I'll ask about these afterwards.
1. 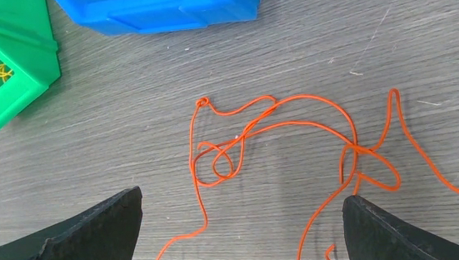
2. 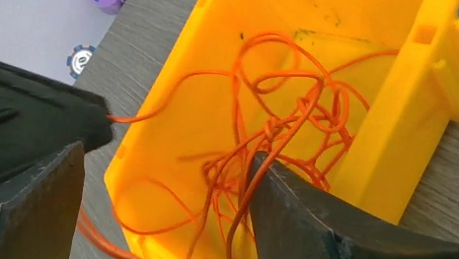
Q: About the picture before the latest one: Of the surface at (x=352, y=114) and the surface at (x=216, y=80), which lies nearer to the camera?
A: surface at (x=352, y=114)
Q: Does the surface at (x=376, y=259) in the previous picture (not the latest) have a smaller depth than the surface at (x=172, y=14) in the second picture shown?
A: Yep.
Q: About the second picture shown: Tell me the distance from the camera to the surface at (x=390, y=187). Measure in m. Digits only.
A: 0.176
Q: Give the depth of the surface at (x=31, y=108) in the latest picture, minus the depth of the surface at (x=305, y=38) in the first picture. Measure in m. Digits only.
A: -0.115
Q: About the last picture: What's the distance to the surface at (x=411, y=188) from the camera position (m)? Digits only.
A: 0.199
